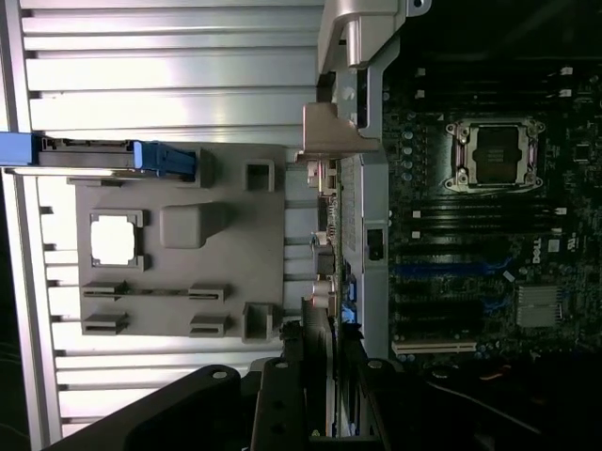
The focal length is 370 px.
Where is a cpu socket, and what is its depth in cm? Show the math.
Location: (494, 152)
Edges: (453, 155), (536, 155)
Size in pixels = 536 - 453 = 83 px
True size ≈ 8.6 cm
Depth = focal length * true size / size in pixels = 370 * 8.6 / 83 = 38.3 cm
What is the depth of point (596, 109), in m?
0.37
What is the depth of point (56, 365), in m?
0.41
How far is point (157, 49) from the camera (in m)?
0.38
